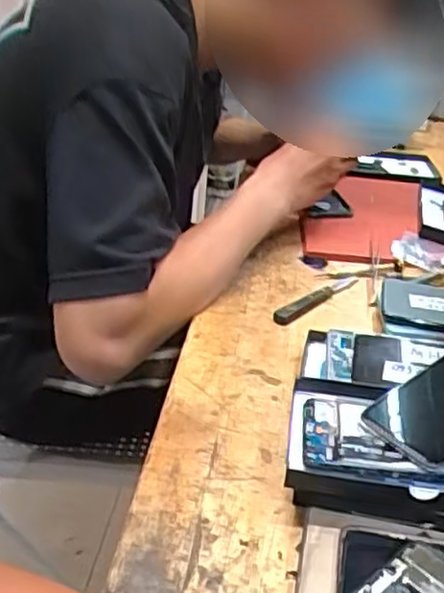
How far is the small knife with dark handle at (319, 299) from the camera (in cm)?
72.0
